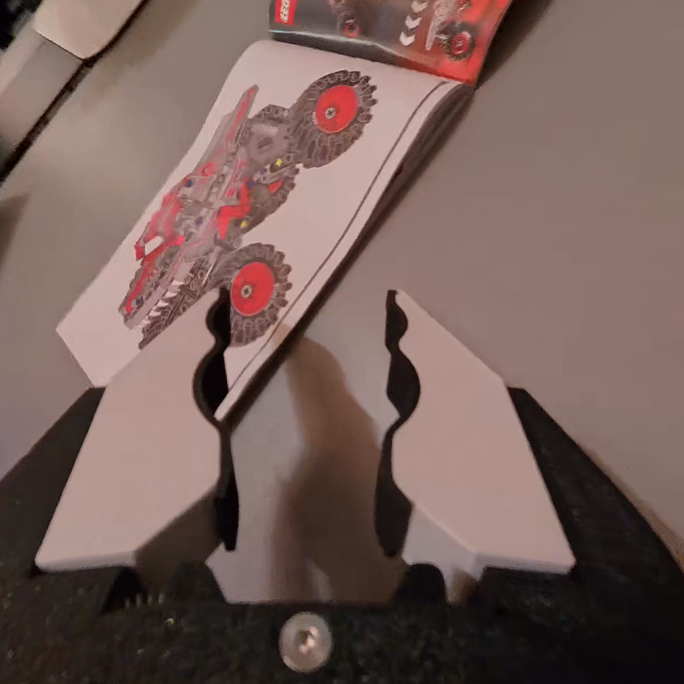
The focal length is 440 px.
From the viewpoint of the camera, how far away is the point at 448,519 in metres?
0.069

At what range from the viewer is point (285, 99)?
0.202 meters

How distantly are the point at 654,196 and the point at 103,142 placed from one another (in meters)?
0.297

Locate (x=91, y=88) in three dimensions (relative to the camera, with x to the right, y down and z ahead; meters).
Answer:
(-0.183, -0.184, 0.305)

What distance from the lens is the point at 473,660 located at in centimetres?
5.0

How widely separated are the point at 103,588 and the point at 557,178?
6.44 inches

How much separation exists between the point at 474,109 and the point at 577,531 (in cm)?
15.6

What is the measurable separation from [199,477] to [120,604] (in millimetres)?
21

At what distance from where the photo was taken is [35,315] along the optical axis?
248 millimetres

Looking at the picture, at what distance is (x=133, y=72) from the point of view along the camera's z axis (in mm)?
288

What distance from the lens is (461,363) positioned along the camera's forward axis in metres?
0.103

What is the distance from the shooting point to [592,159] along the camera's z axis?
0.148 meters

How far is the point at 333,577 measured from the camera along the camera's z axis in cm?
13.8

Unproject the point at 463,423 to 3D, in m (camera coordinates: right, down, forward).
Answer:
(0.023, 0.016, 0.087)

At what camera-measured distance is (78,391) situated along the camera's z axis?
21.1 cm

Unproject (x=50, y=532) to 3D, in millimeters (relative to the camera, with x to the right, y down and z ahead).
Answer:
(-44, 28, 62)

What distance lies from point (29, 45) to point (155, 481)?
1.642 ft

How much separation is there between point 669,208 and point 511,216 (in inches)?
1.64
